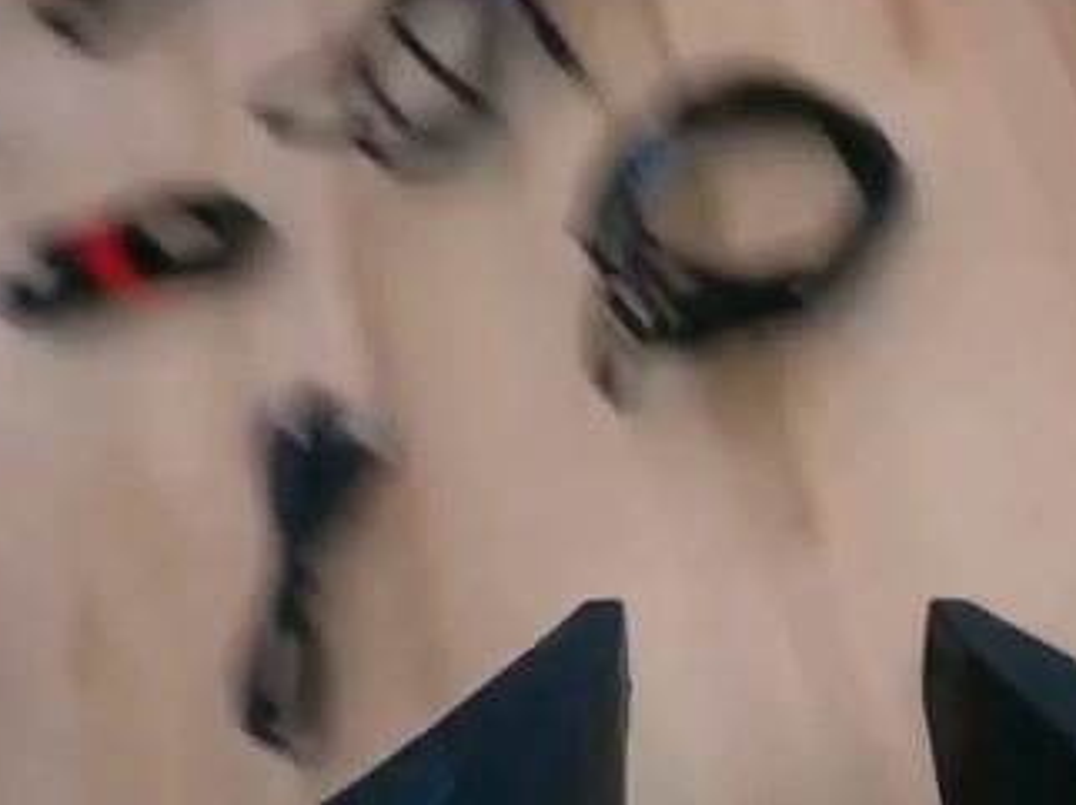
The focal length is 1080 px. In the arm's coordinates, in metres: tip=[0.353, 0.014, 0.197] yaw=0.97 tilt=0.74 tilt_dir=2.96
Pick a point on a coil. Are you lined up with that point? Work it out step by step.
Coil: at (746, 182)
Where the gripper would land, going straight down: (983, 734)
Offset right in the picture ≈ -0.061 m
Offset up in the picture ≈ 0.176 m
Picture right, in the arm's axes = (cos(yaw), sin(yaw)) = (cos(0.97), sin(0.97)) = (0.565, 0.825)
Picture up, in the arm's axes = (-sin(yaw), cos(yaw)) = (-0.825, 0.565)
Move = offset right * picture right + offset up * picture up = -0.061 * (0.565, 0.825) + 0.176 * (-0.825, 0.565) = (-0.180, 0.049) m
New position = tip + move = (0.353, 0.014) + (-0.180, 0.049) = (0.173, 0.063) m
Length of the move = sqrt((-0.180)^2 + 0.049^2) = 0.187 m
Lined up (within 0.02 m)? 0.187 >= 0.02, so no
